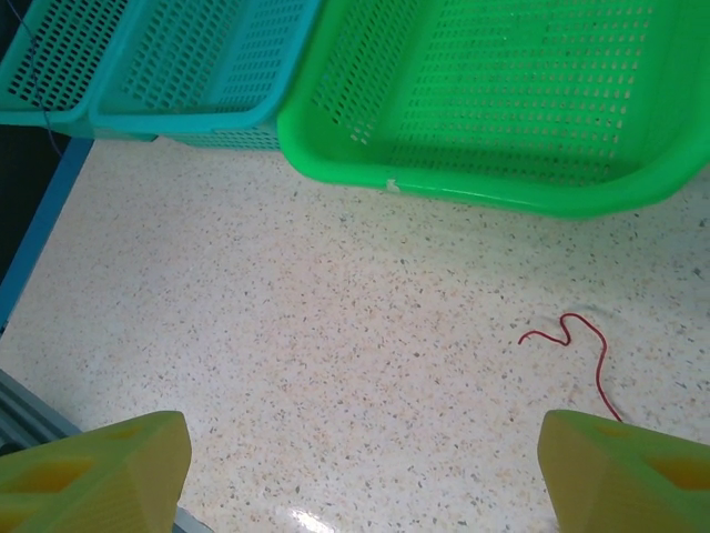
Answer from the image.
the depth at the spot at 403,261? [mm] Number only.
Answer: 344
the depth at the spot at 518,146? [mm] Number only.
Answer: 325
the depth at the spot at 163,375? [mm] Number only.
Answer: 421
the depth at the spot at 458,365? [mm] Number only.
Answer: 302
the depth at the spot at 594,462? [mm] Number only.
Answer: 74
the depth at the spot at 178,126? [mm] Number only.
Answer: 350
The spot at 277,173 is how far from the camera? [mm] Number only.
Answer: 434
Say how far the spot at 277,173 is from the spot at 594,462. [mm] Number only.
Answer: 401
